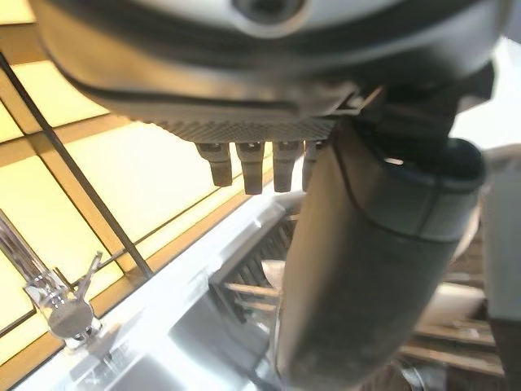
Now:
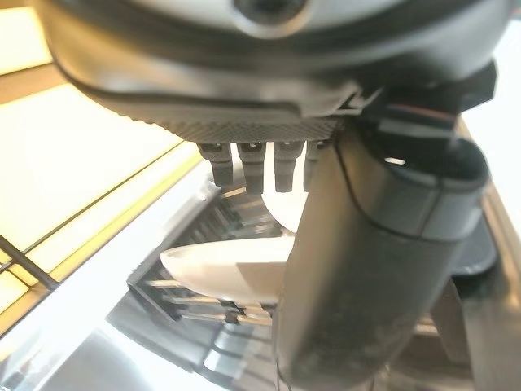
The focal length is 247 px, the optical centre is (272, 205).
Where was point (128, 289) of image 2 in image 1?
[208, 289]
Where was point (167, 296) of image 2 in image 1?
[237, 299]
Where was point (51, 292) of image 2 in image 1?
[147, 280]
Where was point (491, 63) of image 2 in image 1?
on the gripper
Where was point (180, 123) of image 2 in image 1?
on the gripper
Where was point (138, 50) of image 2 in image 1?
on the gripper
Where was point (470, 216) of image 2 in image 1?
on the gripper
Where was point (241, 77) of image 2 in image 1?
on the gripper
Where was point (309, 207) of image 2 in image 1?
on the gripper
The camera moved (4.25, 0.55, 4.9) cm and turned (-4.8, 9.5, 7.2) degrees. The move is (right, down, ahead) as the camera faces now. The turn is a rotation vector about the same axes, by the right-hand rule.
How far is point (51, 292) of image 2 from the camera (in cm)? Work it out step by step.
In image 1: (147, 280)
Lens distortion: small
Without the rotation = (147, 280) rotated by (4.8, -9.5, -7.2) degrees = (105, 283)
Disparity in x = 105 − 51 = 54 px
Pixels from centre = 105 − 272 = -167 px
Depth = (focal length × move right − pixels from centre × move ahead) ÷ disparity = (247 × 4.25 − (-167) × 4.9) ÷ 54 = (1049.75 − (-818.3)) ÷ 54 = 1868.05 ÷ 54 = 34.6 cm
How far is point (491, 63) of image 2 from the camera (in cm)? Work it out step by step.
In image 1: it moves with the camera, so can't triangulate
Depth ≈ 4.8 cm
